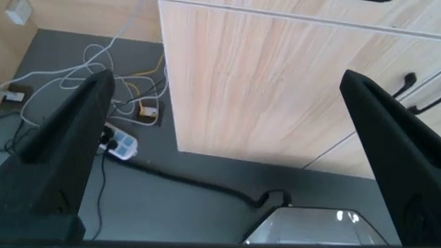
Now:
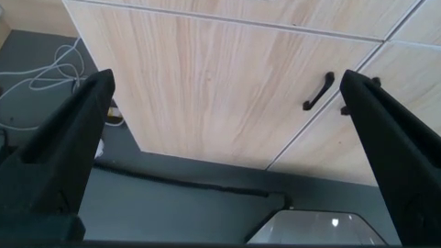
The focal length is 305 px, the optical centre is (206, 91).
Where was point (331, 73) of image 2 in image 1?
[413, 74]
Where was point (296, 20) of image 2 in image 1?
[398, 22]
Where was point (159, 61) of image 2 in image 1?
[237, 61]
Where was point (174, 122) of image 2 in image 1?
[226, 122]
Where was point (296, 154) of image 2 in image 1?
[342, 153]
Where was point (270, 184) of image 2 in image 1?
[306, 182]
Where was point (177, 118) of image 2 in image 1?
[231, 118]
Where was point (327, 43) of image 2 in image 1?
[420, 45]
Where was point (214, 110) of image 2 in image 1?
[274, 110]
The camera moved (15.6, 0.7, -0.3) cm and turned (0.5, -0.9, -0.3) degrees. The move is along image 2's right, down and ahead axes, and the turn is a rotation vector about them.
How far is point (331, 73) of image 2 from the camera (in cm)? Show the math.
Match in image 1: (413, 74)
Lens distortion: small
Corrected for the turn = (413, 74) rotated by (-0.5, 0.9, 0.3) degrees = (420, 78)
Shift in x = 420 - 331 = 89 px
Pixels from centre = 420 - 206 = 214 px
Depth = (focal length * move right - pixels from centre * move ahead) / shift = (305 * 15.6 - 214 * (-0.3)) / 89 = (4758 - (-64.2)) / 89 = 4822.2 / 89 = 54.2 cm
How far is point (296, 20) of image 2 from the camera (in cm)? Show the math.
Match in image 1: (398, 22)
Lens distortion: small
Corrected for the turn = (398, 22) rotated by (-0.5, 0.9, 0.3) degrees = (405, 25)
Shift in x = 405 - 296 = 109 px
Pixels from centre = 405 - 206 = 199 px
Depth = (focal length * move right - pixels from centre * move ahead) / shift = (305 * 15.6 - 199 * (-0.3)) / 109 = (4758 - (-59.7)) / 109 = 4817.7 / 109 = 44.2 cm
